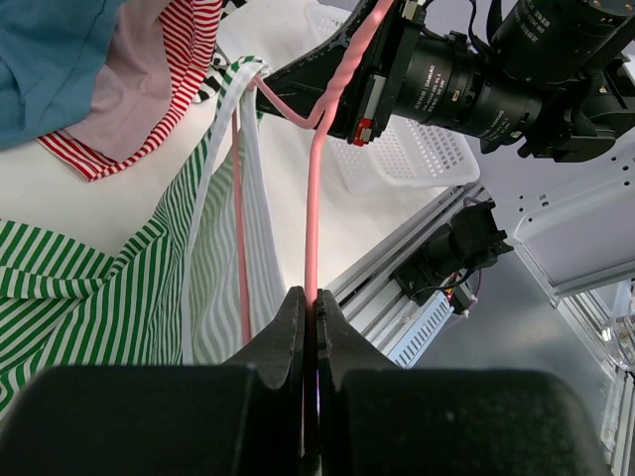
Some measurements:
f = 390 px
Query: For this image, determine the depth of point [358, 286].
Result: 22.6 inches
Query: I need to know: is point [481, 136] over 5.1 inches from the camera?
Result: yes
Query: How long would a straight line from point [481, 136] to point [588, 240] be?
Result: 25.9 inches
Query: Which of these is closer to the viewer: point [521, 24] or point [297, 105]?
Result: point [521, 24]
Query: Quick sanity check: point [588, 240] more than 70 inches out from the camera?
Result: no
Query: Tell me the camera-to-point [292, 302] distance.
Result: 4.6 inches
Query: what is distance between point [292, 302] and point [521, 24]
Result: 9.0 inches
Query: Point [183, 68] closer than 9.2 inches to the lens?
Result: no
